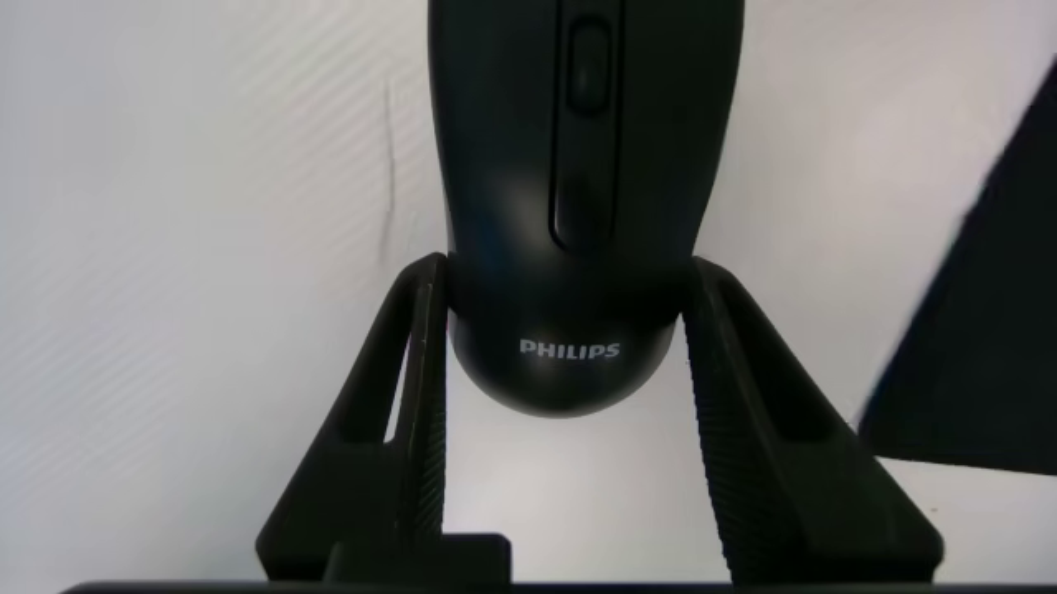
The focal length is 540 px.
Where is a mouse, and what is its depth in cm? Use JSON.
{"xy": [582, 84], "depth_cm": 8.8}
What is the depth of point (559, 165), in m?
0.093
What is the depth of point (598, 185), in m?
0.095
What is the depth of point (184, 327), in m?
0.205
